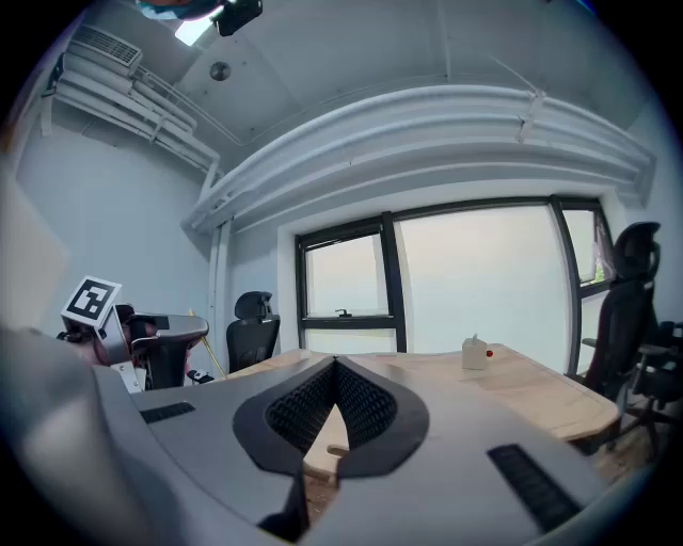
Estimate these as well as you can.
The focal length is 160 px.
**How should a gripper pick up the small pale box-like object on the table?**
Grip opposite sides gently, then lift straight up

**how far away is the point at x=300, y=270 from the camera in this shot
Tell me briefly.**
It's about 1.515 meters away.

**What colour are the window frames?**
Black

**Compute the depth of the point at x=216, y=315 in camera coordinates. Tell me briefly.**
It's roughly 1.269 meters from the lens.

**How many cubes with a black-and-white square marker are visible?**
One

**As seen in the photo, which lies farther from the camera: the point at x=463, y=292 or the point at x=242, y=333? Tell me briefly.**
The point at x=463, y=292 is further.

**Which one is farther, camera-wise: the spot near x=473, y=353 or the point at x=375, y=263? Tell me briefly.**
The point at x=375, y=263 lies farther out.

